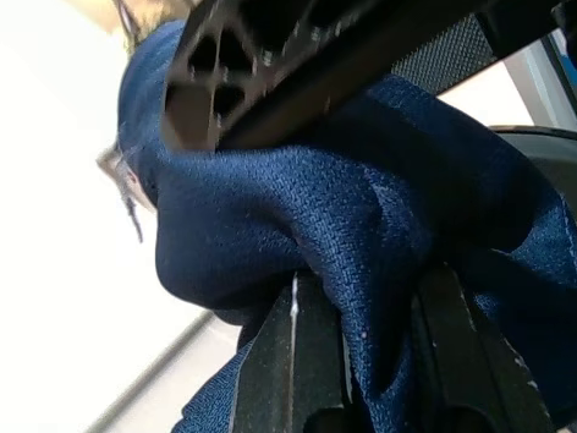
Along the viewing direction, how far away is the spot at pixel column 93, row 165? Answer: Its depth is about 158 centimetres.
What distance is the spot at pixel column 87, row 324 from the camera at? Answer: That's 160 centimetres.
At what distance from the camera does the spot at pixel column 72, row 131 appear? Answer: Somewhere near 154 centimetres.
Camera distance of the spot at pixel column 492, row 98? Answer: About 40 centimetres from the camera.
